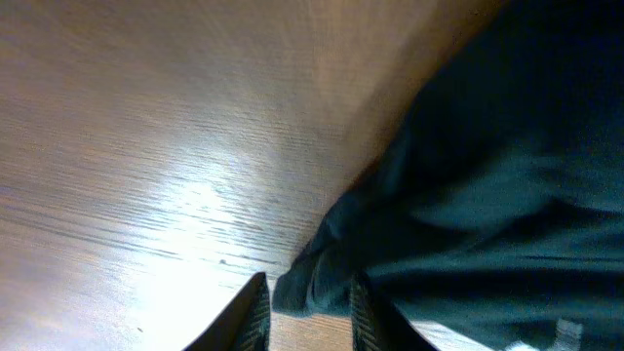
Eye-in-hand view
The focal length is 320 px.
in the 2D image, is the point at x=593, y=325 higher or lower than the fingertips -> Lower.
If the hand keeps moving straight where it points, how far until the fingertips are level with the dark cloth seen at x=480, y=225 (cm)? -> 1.2 centimetres.
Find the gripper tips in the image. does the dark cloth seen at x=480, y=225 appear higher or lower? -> Higher.
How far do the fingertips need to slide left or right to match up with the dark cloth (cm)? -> 5.3 centimetres right.
